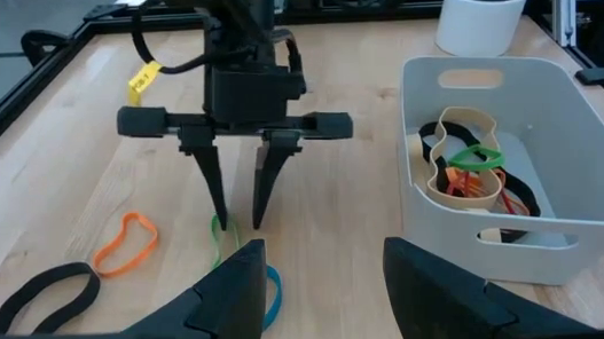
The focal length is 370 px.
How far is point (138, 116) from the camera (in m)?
0.264
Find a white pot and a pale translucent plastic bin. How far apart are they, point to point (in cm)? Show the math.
White pot: pixel (477, 22), depth ≈ 46.4 cm
Pale translucent plastic bin: pixel (566, 157), depth ≈ 29.8 cm
Difference in the image plane ≈ 18.4 cm
Depth difference = 46.4 − 29.8 = 16.6 cm
Distance = √(difference in the image plane² + depth difference²) = √(18.4² + 16.6²) = 24.8 cm
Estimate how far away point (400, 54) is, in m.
0.514
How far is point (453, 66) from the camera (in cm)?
34.8
